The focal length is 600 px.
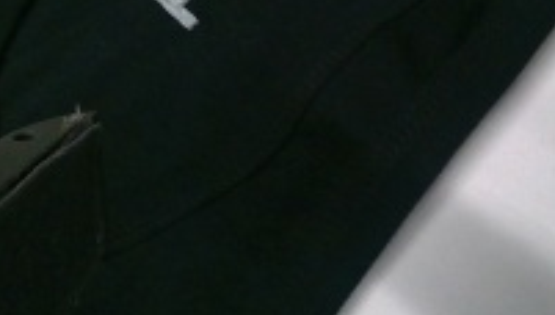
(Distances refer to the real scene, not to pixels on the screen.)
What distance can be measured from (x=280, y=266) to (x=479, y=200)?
0.050 metres

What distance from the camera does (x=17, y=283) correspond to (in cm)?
7.2

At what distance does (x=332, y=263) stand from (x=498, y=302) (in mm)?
38

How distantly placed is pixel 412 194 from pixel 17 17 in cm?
15.0

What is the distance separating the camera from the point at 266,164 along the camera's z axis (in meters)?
0.159

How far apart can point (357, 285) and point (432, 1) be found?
0.077m

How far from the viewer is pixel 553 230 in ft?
0.432

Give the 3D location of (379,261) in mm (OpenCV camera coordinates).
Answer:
(24, 24, 144)

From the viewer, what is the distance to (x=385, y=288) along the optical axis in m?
0.141

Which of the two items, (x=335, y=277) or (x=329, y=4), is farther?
(x=329, y=4)

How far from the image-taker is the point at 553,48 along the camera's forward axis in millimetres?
144

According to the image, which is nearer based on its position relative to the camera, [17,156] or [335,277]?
[17,156]

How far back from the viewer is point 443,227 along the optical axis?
0.141 metres

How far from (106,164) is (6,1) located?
83 millimetres

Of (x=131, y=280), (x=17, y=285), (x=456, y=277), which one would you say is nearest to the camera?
(x=17, y=285)

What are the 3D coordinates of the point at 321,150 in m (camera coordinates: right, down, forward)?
(0.012, -0.002, 0.155)

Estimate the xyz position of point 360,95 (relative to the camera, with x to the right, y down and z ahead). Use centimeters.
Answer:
(2.2, -1.6, 15.6)

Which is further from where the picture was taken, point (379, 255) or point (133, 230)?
point (133, 230)

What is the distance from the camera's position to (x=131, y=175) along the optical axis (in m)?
0.172

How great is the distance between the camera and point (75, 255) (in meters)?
0.085

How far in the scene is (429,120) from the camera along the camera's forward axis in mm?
147

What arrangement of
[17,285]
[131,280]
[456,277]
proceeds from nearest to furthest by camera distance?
[17,285] < [456,277] < [131,280]

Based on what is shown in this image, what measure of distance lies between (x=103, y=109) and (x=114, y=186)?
2.6 centimetres
